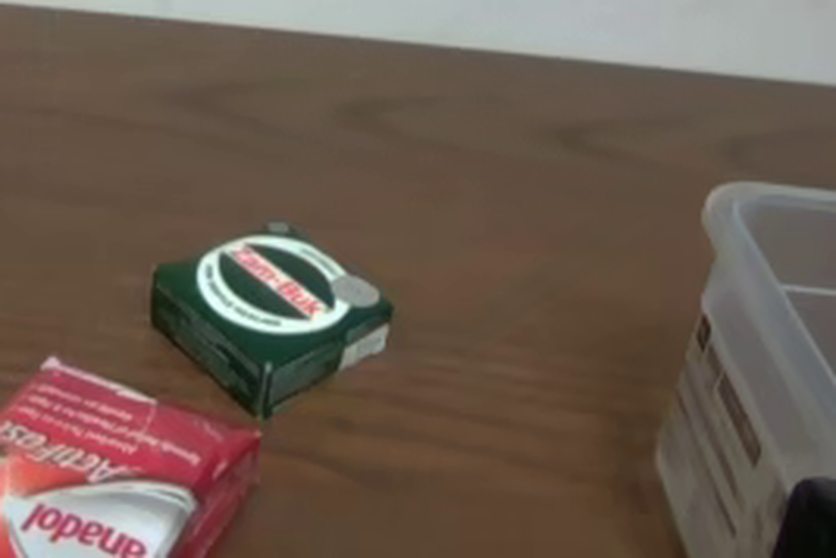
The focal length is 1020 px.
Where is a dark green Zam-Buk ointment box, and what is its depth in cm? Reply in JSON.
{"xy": [270, 315], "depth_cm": 34.7}
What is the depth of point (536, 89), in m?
0.58
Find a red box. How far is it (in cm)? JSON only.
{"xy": [42, 556], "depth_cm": 24.6}
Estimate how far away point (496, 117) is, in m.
0.55
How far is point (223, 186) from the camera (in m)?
0.47
